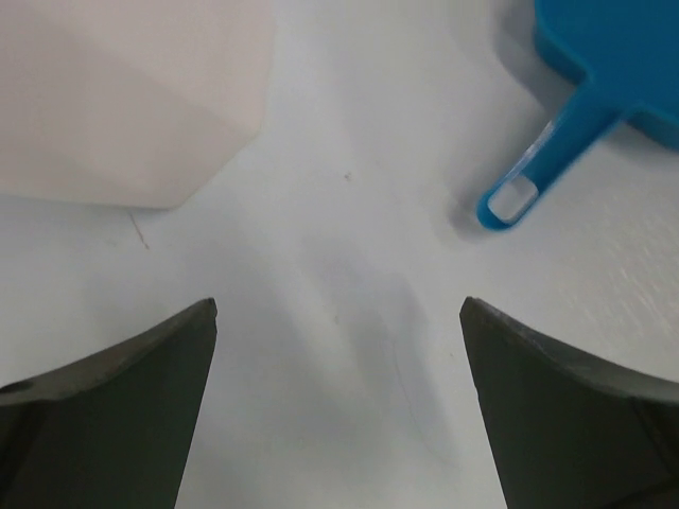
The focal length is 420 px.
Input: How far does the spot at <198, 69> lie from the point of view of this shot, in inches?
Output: It's roughly 6.2 in from the lens.
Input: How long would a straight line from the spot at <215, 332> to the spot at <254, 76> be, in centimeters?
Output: Approximately 12.8 cm.
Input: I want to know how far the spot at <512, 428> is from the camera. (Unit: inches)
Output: The spot at <512, 428> sits about 4.1 in away.
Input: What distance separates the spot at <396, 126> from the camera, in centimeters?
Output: 20.4 cm or so.
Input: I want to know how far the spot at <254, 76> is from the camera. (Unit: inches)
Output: Roughly 8.0 in.
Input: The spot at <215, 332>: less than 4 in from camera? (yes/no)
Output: No.
